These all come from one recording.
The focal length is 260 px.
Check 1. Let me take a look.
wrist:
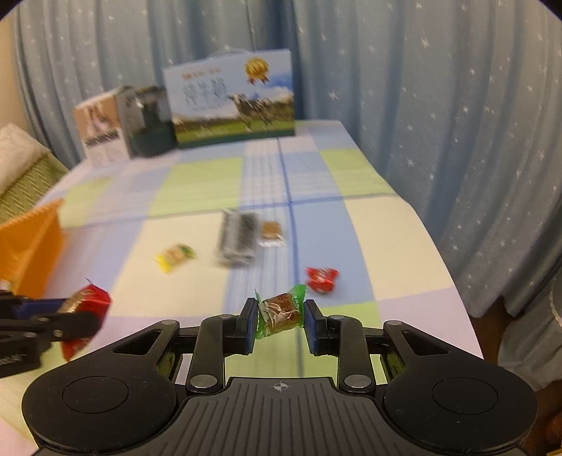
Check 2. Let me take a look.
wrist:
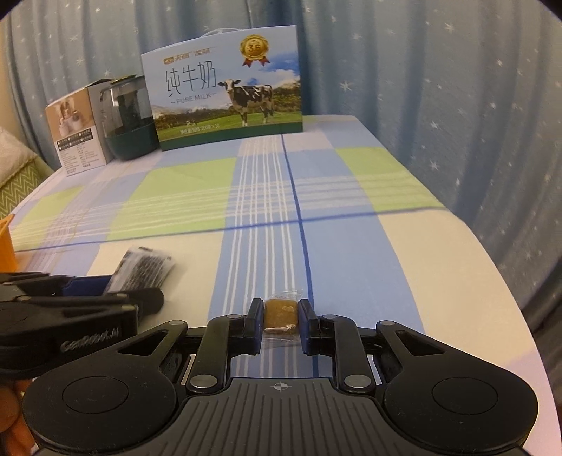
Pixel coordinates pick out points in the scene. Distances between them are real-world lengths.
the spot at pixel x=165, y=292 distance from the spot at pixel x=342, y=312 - 0.136 m
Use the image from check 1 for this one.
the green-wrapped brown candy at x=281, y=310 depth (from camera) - 0.135 m
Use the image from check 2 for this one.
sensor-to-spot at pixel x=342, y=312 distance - 0.171 m
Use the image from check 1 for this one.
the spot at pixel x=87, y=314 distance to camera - 0.142 m
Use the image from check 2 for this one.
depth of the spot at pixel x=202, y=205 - 0.283 m
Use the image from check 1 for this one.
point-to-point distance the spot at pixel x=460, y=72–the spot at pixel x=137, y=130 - 0.873 m
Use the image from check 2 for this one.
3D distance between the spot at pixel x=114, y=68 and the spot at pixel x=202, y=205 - 0.800 m
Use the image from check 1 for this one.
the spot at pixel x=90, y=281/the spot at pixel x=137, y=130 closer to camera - the spot at pixel x=90, y=281
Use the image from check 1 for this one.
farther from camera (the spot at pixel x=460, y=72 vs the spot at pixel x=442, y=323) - the spot at pixel x=460, y=72
